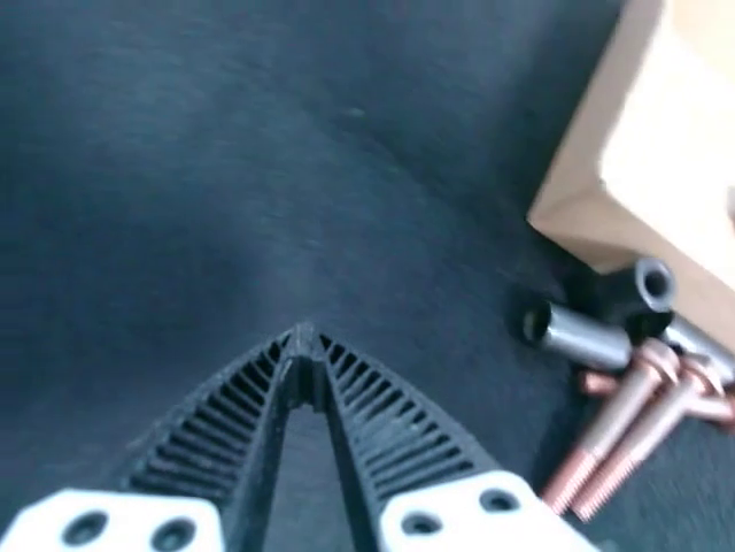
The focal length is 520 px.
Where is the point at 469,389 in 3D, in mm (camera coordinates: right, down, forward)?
(33, 38, 170)

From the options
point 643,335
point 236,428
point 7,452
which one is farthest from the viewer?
point 643,335

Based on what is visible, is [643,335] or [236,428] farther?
[643,335]

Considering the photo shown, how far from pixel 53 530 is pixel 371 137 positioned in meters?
0.15

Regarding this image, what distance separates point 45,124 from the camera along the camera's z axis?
0.16 meters

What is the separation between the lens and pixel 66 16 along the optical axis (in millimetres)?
175

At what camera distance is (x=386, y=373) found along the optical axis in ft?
0.35

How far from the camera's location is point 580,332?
173 mm

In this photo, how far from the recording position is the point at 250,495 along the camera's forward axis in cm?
8.6

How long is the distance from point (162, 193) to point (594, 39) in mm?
202

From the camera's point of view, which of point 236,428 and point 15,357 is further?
point 15,357

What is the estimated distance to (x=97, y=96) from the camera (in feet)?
0.55

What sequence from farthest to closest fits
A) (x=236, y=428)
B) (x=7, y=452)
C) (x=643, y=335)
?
(x=643, y=335)
(x=7, y=452)
(x=236, y=428)

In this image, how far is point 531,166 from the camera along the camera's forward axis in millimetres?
206

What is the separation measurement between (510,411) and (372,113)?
0.12 metres

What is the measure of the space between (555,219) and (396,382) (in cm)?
11.1

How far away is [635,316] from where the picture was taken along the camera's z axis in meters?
0.18

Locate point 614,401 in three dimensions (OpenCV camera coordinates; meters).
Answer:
(0.083, 0.043, 0.177)

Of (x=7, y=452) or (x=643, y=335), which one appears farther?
(x=643, y=335)

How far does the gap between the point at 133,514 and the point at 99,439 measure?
0.08 metres

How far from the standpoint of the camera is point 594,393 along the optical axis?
0.591ft

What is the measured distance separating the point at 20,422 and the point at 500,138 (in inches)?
7.21

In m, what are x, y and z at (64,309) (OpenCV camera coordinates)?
(-0.086, 0.010, 0.147)
